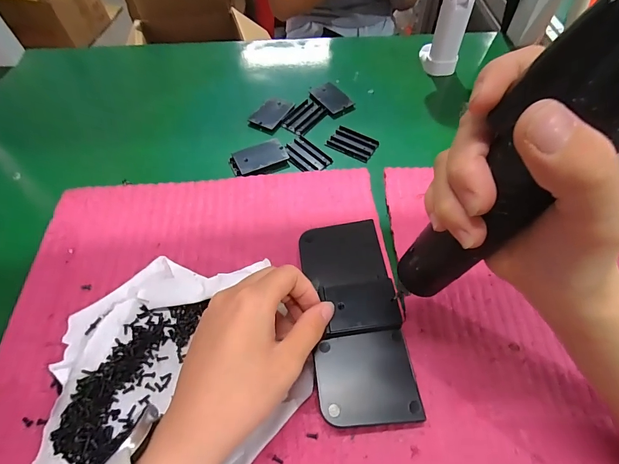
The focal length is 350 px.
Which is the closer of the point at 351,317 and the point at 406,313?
the point at 351,317

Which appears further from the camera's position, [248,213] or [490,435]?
[248,213]

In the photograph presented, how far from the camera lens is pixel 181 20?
1040mm

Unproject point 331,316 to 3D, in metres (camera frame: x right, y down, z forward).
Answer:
(0.017, 0.062, 0.257)

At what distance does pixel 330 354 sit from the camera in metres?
0.261

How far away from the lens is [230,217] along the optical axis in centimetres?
35.9

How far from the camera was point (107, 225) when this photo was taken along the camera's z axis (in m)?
0.357

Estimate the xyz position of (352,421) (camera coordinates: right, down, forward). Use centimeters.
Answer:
(2.9, 12.7, 23.6)

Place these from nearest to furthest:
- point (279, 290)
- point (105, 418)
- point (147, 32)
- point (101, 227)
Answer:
point (279, 290) → point (105, 418) → point (101, 227) → point (147, 32)

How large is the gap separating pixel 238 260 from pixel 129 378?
120mm

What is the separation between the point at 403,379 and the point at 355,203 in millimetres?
178

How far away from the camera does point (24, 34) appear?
5.313ft

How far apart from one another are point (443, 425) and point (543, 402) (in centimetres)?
8.0

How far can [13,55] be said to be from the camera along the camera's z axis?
1.672ft

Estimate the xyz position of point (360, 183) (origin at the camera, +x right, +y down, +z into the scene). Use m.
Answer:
(0.055, -0.052, 0.376)

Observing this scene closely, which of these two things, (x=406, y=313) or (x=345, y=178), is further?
(x=345, y=178)

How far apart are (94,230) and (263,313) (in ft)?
0.755

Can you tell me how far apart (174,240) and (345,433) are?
0.224 metres

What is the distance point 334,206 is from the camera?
36.4cm

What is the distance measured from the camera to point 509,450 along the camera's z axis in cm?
23.9

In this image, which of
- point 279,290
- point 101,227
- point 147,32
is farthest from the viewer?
point 147,32

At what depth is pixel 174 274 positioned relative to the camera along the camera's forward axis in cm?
31.4

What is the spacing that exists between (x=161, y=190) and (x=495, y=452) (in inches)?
14.61
